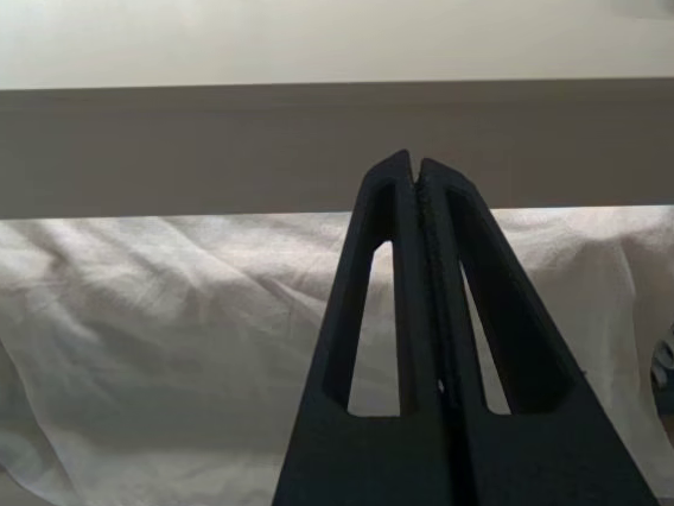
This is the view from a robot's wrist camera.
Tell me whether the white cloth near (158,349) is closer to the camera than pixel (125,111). no
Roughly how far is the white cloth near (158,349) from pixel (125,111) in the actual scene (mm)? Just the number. 401
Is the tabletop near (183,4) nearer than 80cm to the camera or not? yes
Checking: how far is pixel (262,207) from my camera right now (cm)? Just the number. 46.4
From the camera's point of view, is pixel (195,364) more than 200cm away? no
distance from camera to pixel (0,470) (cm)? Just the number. 80.7
